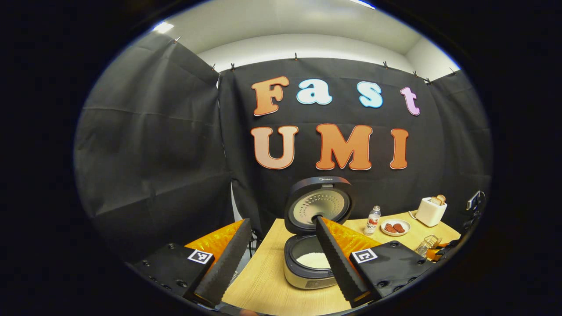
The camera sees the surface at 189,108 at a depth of 657 millimetres.
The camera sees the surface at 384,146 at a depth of 733 millimetres.
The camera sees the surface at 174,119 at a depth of 542 millimetres.
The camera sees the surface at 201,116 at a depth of 776 millimetres.
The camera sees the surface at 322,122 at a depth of 828 millimetres.
